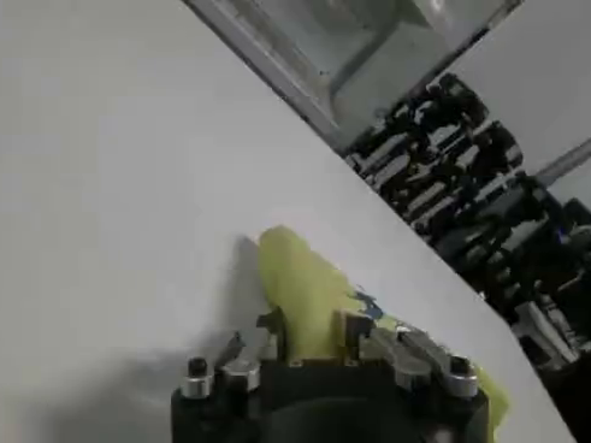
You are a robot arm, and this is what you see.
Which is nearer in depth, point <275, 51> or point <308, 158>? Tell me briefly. I'd say point <308, 158>.
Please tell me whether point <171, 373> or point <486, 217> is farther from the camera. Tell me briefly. Point <486, 217>, by depth.
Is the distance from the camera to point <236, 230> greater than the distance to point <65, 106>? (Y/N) Y
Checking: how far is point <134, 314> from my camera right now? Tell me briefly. I'd say 17cm.
